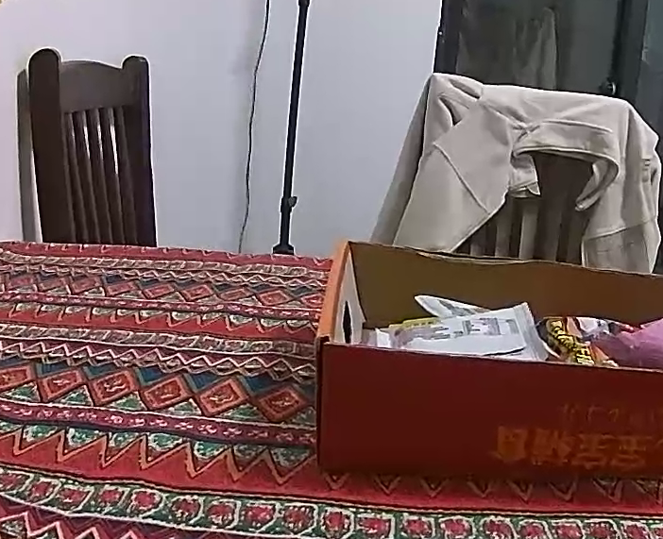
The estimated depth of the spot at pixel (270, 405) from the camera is 17 inches.
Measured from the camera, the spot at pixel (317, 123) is 76 inches away.
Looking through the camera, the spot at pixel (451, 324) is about 15 inches away.
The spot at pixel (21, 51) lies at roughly 32 inches from the camera.
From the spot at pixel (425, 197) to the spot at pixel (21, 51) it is 32 inches.
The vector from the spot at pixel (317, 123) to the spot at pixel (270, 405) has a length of 62 inches.
